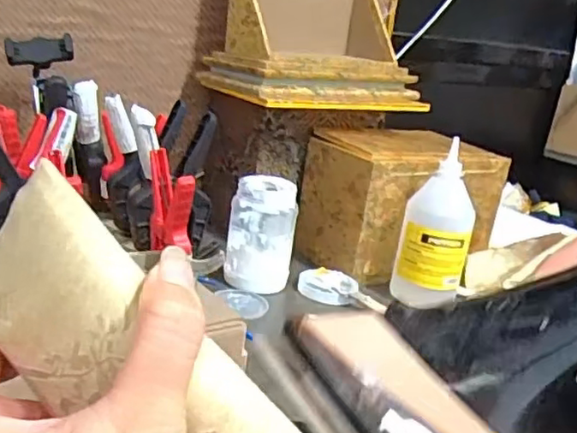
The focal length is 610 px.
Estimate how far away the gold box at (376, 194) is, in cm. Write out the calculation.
Endpoints: (299, 206), (499, 206)
Physical span ~ 27.6 cm
Span in pixels = 499 - 299 = 200 px
Distance from the camera = focal length * physical span / span in pixels = 610 * 27.6 / 200 = 84.2 cm
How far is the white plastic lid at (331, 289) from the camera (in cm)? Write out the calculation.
Endpoints: (298, 278), (358, 292)
Physical span ~ 7.4 cm
Span in pixels = sqrt((358 - 298)**2 + (292 - 278)**2) = 62 px
Distance from the camera = focal length * physical span / span in pixels = 610 * 7.4 / 62 = 72.8 cm
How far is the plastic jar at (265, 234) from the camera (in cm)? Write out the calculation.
Endpoints: (268, 175), (253, 293)
Physical span ~ 14.3 cm
Span in pixels = sqrt((268 - 253)**2 + (293 - 175)**2) = 119 px
Distance from the camera = focal length * physical span / span in pixels = 610 * 14.3 / 119 = 73.3 cm
